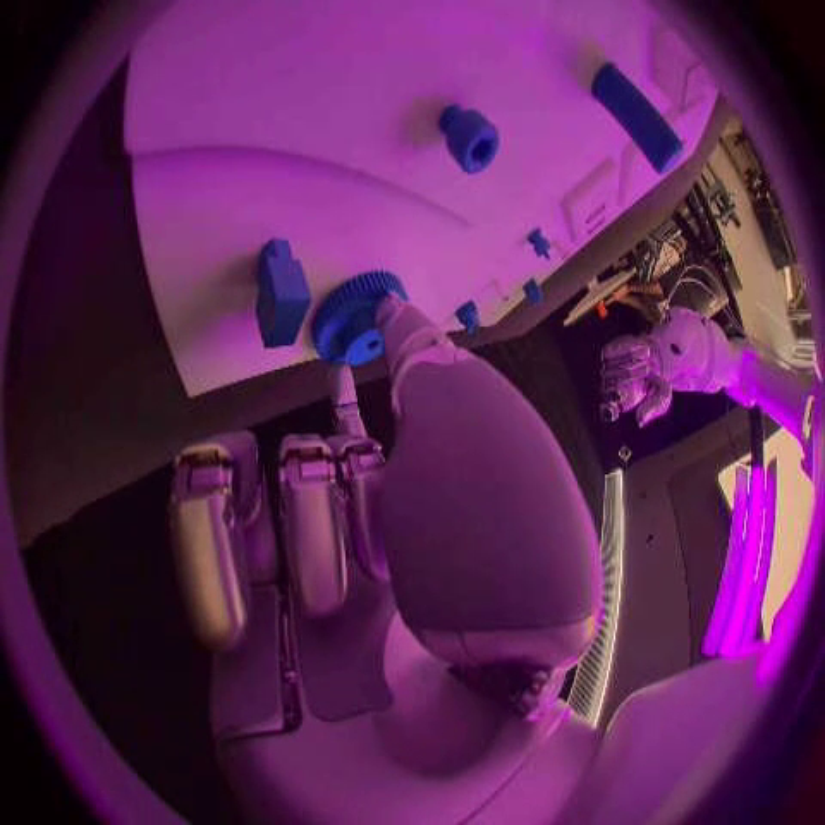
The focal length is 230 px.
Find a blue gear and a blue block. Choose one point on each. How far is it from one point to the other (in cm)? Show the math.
Blue gear: at (344, 330), depth ≈ 11.8 cm
Blue block: at (284, 299), depth ≈ 6.2 cm
Difference in the image plane ≈ 0.9 cm
Depth difference = 11.8 − 6.2 = 5.6 cm
Total distance = √(difference in the image plane² + depth difference²) = √(0.9² + 5.6²) = 5.7 cm
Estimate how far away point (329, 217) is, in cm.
7.1
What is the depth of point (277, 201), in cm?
5.5
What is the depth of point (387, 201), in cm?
7.8
